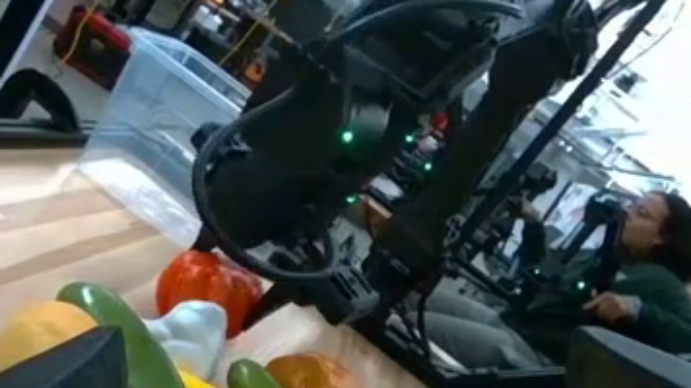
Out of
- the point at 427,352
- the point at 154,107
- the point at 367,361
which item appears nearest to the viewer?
the point at 154,107

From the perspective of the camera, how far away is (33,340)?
280 millimetres

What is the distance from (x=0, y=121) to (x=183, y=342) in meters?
0.322

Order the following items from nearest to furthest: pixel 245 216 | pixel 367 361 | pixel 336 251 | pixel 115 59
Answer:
1. pixel 245 216
2. pixel 336 251
3. pixel 367 361
4. pixel 115 59

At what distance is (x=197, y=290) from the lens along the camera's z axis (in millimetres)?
463

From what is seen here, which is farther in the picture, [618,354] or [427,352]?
[427,352]

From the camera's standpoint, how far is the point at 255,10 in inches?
191.88

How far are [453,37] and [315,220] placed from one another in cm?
14.3

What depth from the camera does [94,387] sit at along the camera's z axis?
88 millimetres

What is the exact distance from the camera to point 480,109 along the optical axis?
24.62 inches

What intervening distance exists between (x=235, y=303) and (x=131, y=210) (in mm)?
212

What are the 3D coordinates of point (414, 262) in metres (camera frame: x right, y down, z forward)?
(0.078, 0.080, 0.727)

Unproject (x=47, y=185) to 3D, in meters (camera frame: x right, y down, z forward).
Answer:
(-0.269, -0.008, 0.550)

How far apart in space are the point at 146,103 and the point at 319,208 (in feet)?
0.877

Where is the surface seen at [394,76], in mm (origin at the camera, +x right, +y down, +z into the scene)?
(28, -69, 384)

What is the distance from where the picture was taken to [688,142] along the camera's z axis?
15.606 ft

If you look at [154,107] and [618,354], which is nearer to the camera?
[618,354]

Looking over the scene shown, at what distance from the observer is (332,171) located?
1.289 feet

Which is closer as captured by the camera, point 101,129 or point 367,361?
point 101,129

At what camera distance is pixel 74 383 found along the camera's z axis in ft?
0.269

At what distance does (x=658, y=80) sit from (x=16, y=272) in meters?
5.065

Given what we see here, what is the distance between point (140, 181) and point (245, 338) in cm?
19.3

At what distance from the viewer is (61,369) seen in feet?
0.266
